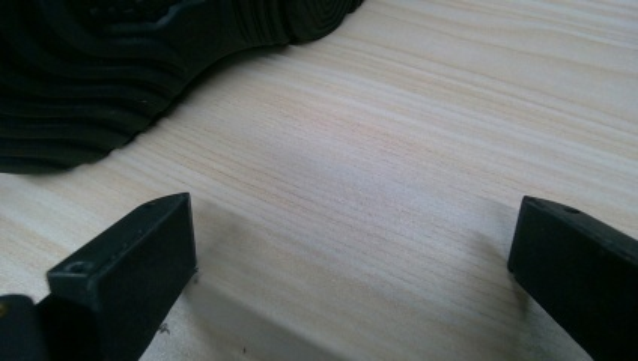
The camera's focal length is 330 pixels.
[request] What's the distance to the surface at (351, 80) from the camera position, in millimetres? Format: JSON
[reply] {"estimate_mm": 130}
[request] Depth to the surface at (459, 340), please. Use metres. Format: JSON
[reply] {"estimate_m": 0.090}
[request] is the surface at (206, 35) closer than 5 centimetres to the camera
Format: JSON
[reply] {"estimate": false}
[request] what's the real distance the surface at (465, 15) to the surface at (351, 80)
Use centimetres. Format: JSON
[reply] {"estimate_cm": 6.5}
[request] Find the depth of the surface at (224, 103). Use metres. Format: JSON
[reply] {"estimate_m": 0.126}
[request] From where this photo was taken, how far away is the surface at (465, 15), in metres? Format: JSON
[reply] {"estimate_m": 0.146}
